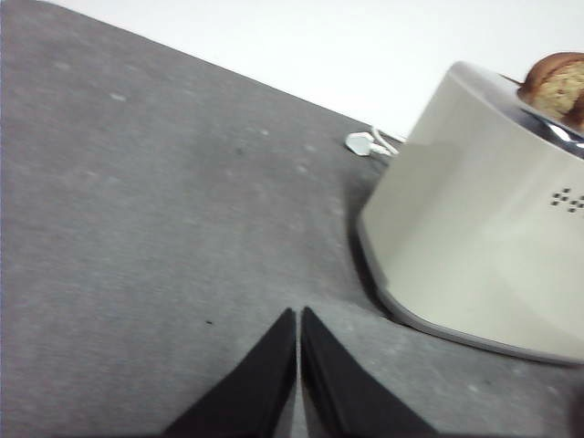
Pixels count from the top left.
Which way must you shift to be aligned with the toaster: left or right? right
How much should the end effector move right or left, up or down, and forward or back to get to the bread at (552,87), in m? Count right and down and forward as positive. 0.192, -0.055, 0.228
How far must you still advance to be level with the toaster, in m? 0.150
